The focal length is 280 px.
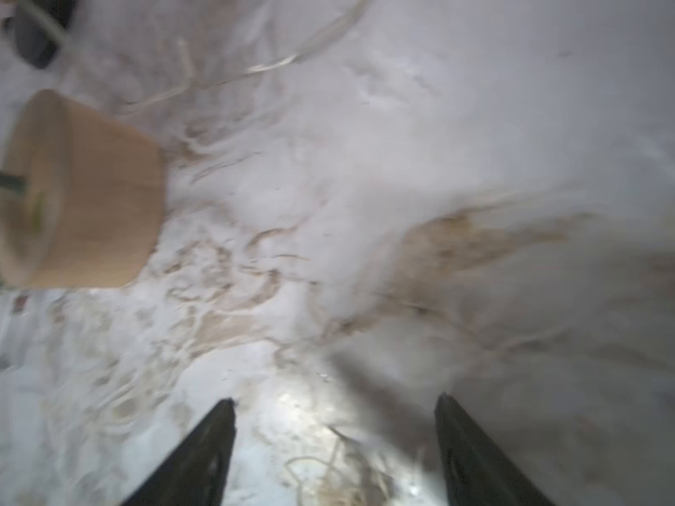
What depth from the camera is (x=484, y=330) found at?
9.5 cm

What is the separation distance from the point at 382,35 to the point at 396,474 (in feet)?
0.536

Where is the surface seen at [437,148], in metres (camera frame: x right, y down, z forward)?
(0.038, -0.037, 0.107)

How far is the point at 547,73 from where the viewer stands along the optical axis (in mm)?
94

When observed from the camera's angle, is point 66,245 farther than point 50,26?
No

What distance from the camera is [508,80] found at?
9.8 centimetres

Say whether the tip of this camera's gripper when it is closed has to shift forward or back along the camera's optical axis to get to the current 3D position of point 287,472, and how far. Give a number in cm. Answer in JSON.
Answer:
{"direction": "forward", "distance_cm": 2.8}

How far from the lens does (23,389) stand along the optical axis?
248 mm

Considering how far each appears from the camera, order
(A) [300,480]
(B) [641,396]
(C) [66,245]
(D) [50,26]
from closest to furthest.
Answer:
(B) [641,396], (A) [300,480], (C) [66,245], (D) [50,26]

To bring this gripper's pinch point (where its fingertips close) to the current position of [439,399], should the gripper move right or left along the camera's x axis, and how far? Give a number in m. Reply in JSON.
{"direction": "right", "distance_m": 0.034}

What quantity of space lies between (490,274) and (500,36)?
0.259ft

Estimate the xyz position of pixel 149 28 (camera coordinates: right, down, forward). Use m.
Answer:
(-0.141, -0.156, 0.209)

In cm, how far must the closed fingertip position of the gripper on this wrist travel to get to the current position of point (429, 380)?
3.4

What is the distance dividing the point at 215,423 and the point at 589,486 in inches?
4.20

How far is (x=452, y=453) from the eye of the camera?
0.278 ft

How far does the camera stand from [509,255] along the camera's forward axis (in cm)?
9.4

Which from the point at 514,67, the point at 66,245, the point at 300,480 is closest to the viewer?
the point at 514,67

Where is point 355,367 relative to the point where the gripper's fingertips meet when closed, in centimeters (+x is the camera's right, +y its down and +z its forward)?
(0.7, -0.7, 1.8)

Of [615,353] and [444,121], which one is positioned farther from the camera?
[444,121]

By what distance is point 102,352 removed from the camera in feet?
0.646

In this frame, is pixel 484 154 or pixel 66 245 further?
pixel 66 245

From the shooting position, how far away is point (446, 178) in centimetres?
10.5

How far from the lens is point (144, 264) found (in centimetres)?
18.4

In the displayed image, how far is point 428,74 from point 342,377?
11.8 centimetres

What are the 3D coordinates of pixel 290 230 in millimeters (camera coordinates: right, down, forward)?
(-22, -10, 134)

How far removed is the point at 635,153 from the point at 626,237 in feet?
0.075

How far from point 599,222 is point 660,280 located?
0.064 ft
